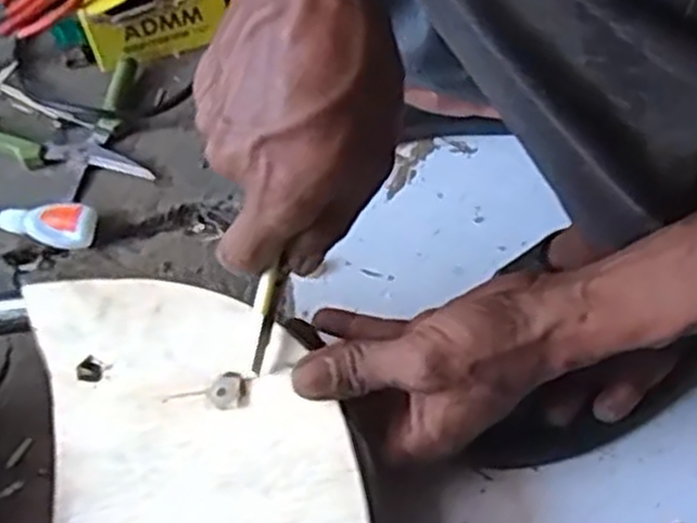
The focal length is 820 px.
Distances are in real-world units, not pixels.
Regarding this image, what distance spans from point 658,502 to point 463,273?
0.187 metres

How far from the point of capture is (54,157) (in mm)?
657

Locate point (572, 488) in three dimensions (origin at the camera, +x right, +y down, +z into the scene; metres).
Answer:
(0.113, 0.115, 0.400)

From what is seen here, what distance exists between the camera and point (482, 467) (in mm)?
416

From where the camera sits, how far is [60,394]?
433 mm

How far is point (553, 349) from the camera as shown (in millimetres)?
361

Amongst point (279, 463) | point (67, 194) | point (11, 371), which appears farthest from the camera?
point (67, 194)

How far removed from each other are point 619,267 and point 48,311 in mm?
275

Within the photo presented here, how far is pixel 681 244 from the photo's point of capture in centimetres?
34.6

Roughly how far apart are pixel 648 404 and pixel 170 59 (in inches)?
20.43

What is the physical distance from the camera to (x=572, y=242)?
1.438ft

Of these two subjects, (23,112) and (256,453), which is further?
(23,112)

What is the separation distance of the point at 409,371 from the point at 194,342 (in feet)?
0.358

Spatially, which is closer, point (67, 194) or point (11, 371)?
point (11, 371)

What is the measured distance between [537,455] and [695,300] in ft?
0.412

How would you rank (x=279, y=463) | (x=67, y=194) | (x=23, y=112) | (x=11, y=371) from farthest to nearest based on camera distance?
(x=23, y=112) → (x=67, y=194) → (x=11, y=371) → (x=279, y=463)

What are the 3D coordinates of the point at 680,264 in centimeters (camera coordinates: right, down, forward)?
(14.5, 0.1, 34.2)

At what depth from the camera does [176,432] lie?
1.334 ft

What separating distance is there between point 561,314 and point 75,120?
479 millimetres

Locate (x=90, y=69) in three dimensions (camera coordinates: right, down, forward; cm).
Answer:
(-21.3, -16.2, 75.1)

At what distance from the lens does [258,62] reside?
12.91 inches

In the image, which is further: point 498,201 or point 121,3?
point 121,3

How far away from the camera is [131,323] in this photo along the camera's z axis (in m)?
0.418
